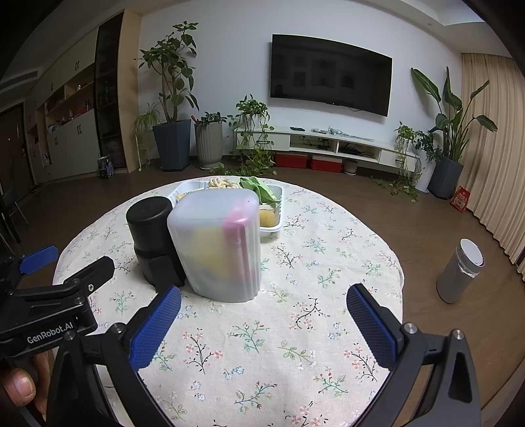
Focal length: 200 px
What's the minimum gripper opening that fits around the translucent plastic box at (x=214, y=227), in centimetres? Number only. 10.4
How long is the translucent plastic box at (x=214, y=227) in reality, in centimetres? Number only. 15.1
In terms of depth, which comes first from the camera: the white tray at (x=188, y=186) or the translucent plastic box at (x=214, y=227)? translucent plastic box
